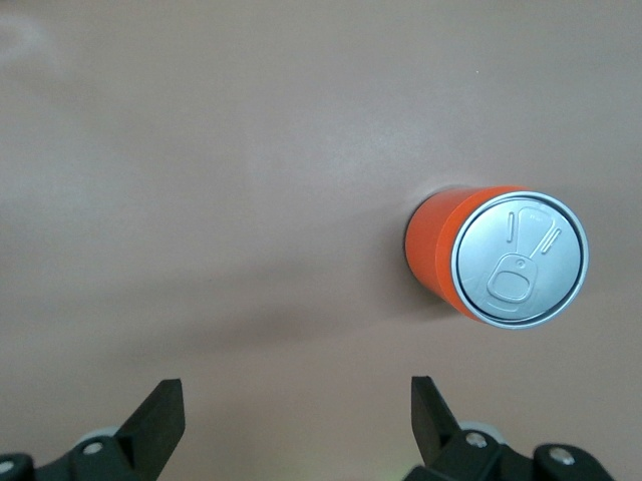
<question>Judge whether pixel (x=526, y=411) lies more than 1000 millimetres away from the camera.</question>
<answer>No.</answer>
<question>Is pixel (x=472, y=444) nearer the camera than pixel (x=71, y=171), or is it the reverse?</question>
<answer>pixel (x=472, y=444)</answer>
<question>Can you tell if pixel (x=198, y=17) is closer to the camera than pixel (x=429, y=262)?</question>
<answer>No.</answer>
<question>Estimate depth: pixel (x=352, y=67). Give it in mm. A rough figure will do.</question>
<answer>615</answer>
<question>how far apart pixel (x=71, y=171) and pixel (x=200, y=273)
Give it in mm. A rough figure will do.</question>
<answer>266</answer>
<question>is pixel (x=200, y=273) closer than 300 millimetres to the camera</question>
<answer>No.</answer>
